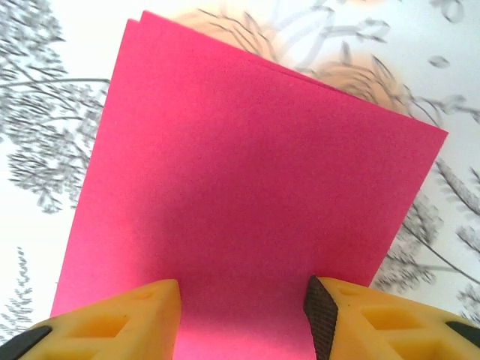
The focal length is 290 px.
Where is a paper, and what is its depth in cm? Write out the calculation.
Position in the image: (256, 179)
Opposite edges: (90, 159), (374, 273)
Span in pixels = sqrt((374 - 90)^2 + (273 - 159)^2) = 306 px
True span: about 9.4 cm
Distance from the camera = focal length * true span / span in pixels = 290 * 9.4 / 306 = 8.9 cm
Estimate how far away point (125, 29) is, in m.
0.08
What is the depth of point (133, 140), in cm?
8.7
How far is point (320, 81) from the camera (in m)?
0.08
